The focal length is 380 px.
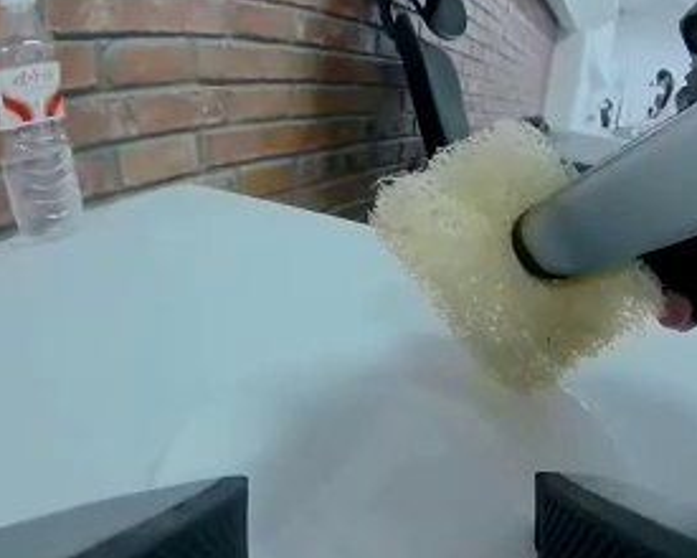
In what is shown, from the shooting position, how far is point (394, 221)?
0.372ft

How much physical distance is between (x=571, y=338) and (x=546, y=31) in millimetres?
2453

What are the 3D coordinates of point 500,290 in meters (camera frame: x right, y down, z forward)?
(0.046, 0.003, 0.110)

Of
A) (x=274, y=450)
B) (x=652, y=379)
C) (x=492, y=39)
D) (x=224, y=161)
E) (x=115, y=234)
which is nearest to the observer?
(x=274, y=450)

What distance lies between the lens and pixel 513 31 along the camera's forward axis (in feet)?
4.490

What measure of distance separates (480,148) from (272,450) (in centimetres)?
13.0

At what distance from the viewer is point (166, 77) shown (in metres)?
0.421

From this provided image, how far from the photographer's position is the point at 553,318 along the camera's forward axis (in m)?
0.108

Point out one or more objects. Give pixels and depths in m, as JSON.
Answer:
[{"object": "yellow sponge", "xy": [505, 257], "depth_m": 0.111}]

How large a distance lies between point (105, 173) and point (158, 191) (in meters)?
0.069

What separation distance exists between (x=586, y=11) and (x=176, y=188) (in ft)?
8.792

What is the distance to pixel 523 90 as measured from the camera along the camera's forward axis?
1703 millimetres

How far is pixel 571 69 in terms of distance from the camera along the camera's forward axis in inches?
82.09

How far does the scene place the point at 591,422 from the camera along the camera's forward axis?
142 mm

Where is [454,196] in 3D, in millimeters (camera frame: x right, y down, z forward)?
(32, -25, 112)

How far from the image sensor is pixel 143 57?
389 mm

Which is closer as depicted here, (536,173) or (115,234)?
(536,173)

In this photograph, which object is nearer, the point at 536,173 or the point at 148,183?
the point at 536,173
